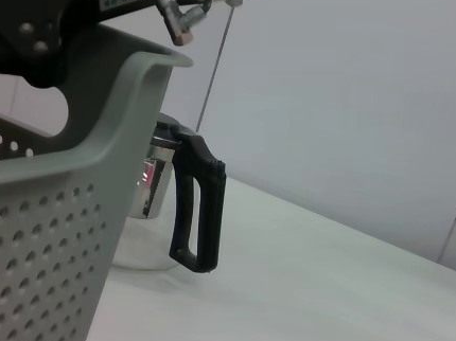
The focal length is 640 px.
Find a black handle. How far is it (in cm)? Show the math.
Location: (194, 161)
Edge pixels: (196, 272), (199, 136)
Span in the image = √((199 - 196)² + (272 - 136)²) = 136 px
True span ≈ 10.8 cm
Distance from the camera = focal length · true span / span in the image = 640 · 10.8 / 136 = 50.8 cm
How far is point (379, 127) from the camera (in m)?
0.864
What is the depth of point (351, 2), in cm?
83.9
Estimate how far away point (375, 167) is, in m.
0.876
